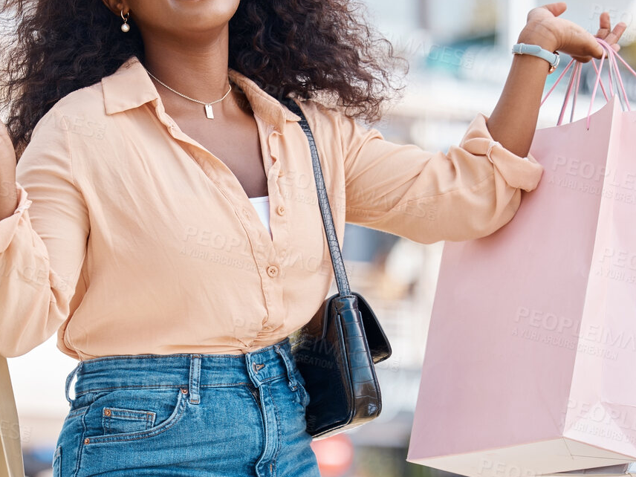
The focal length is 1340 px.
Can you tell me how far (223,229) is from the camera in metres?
2.15

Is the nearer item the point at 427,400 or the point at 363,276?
the point at 427,400

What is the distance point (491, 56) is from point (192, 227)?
17407 mm

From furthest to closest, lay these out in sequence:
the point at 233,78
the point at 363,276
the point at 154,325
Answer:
1. the point at 363,276
2. the point at 233,78
3. the point at 154,325

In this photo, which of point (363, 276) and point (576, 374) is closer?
point (576, 374)

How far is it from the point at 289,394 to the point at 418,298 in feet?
49.7

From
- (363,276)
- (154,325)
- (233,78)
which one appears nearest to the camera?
(154,325)

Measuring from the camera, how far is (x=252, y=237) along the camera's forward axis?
7.09ft

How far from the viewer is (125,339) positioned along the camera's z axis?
6.86 ft

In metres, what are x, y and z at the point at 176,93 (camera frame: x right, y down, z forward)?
(-0.25, -0.26, 2.37)

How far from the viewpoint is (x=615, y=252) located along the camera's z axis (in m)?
2.37

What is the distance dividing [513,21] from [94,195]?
18574mm

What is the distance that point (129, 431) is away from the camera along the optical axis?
203 cm

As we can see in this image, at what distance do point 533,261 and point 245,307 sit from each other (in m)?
0.60

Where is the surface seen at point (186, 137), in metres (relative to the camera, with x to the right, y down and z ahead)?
(-0.22, -0.17, 2.20)

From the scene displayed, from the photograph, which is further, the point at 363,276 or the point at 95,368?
the point at 363,276

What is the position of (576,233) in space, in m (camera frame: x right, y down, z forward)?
(0.46, -0.01, 2.38)

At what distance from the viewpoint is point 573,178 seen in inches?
97.0

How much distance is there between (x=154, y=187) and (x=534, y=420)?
750 mm

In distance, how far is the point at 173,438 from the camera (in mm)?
2040

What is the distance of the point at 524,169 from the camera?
2475mm

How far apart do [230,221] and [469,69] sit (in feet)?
55.5

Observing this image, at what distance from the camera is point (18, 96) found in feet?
8.23
